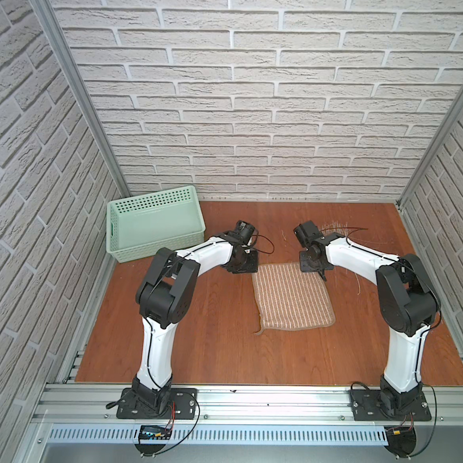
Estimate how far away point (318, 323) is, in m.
0.896
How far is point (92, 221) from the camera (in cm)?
99.7
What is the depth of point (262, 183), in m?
1.203
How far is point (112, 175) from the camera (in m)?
1.124
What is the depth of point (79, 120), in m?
0.920
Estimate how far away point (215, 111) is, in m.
0.960
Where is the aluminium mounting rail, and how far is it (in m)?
(267, 410), 0.757 m
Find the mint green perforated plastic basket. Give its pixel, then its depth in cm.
(133, 227), 115.8 cm
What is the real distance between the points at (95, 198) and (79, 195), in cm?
9.5
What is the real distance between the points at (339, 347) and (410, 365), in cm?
27.0
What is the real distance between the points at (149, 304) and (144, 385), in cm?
23.1
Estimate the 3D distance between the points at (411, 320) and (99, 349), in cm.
83.1
